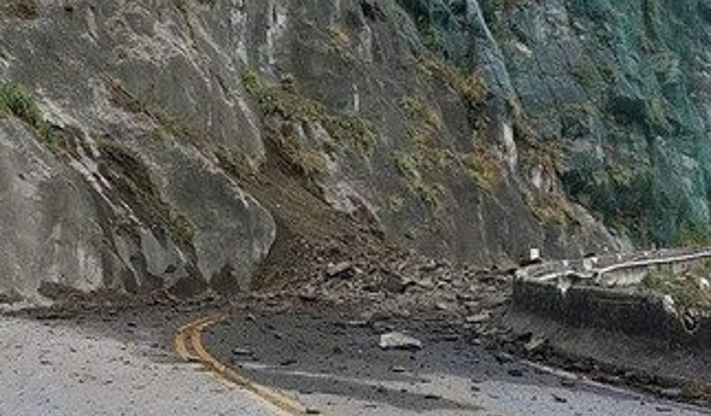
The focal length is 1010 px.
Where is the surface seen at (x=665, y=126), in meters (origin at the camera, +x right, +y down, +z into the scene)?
(15.83, -4.17, 52.14)

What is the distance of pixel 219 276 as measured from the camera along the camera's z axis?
73.9ft

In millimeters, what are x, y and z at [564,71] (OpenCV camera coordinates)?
(9732, -6368, 47350)

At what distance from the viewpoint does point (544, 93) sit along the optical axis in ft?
150

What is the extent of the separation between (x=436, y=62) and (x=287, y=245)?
1713 centimetres

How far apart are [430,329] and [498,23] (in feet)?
108

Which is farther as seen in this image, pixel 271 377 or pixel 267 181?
pixel 267 181

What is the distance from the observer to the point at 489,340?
46.4 ft

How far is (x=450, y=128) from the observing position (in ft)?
123

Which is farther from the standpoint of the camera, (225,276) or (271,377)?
(225,276)

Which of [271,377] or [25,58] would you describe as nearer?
[271,377]

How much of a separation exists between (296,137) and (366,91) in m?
4.58

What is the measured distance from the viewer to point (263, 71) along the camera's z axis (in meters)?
32.1

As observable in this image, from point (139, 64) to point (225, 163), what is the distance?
3.37 metres

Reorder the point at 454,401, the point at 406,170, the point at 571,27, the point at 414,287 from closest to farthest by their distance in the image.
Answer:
the point at 454,401
the point at 414,287
the point at 406,170
the point at 571,27

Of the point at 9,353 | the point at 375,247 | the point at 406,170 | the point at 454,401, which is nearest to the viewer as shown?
the point at 454,401

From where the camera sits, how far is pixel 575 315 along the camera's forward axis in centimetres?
1235

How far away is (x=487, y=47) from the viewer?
1680 inches

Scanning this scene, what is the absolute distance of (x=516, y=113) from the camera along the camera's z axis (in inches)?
1684

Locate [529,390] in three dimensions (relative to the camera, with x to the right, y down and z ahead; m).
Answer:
(1.66, 1.75, 9.76)

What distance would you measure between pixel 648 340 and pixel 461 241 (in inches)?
893

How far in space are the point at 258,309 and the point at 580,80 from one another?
107 ft

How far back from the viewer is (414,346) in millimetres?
13219
